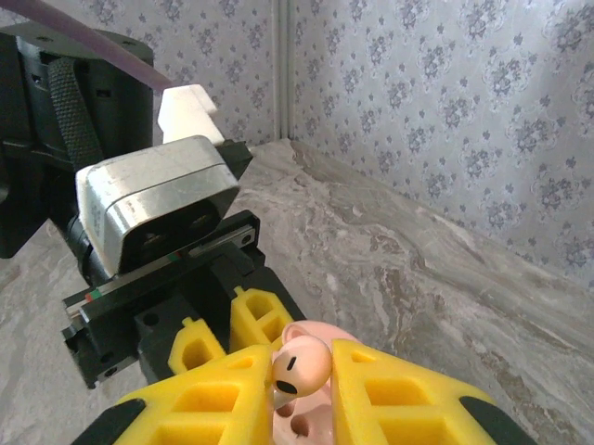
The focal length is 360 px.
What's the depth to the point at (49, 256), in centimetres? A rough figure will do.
The camera is 52 cm from the point at (49, 256).
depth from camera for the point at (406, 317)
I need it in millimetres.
The depth is 438 mm.
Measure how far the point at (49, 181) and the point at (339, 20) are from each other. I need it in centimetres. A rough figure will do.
It's about 65 cm.
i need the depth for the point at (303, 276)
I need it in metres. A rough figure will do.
0.49 m from the camera.
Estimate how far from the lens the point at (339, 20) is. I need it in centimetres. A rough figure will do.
69 cm or so.
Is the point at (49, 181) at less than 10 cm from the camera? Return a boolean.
False
